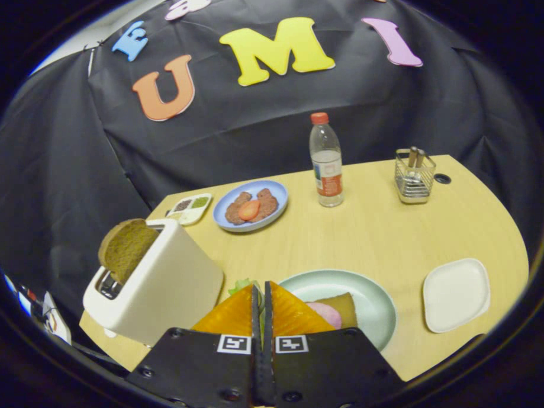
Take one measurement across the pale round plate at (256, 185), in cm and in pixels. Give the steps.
Real size ≈ 21.1 cm
Edges: (214, 221), (286, 192)
Apparent size = √((286 − 214)² + (221 − 192)²) = 78 px
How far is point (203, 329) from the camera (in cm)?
7.2
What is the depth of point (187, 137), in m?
0.71
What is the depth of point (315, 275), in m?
0.27
